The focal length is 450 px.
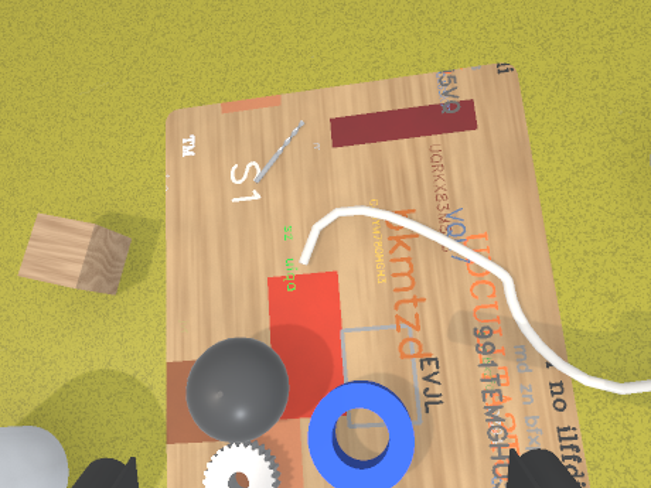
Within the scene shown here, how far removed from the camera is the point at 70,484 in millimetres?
282

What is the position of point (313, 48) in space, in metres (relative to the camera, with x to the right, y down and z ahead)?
(-0.008, -0.138, 0.323)

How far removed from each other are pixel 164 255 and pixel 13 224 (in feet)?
0.40

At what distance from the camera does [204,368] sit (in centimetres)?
23.3

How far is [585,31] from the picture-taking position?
298mm

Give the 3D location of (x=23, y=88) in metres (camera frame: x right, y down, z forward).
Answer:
(-0.233, -0.120, 0.351)

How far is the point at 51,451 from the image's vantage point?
27.5cm

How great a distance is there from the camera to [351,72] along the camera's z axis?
1.033 ft

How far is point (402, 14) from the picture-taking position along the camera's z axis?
319 mm

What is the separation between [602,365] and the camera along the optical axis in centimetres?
25.4

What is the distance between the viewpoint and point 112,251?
0.963ft
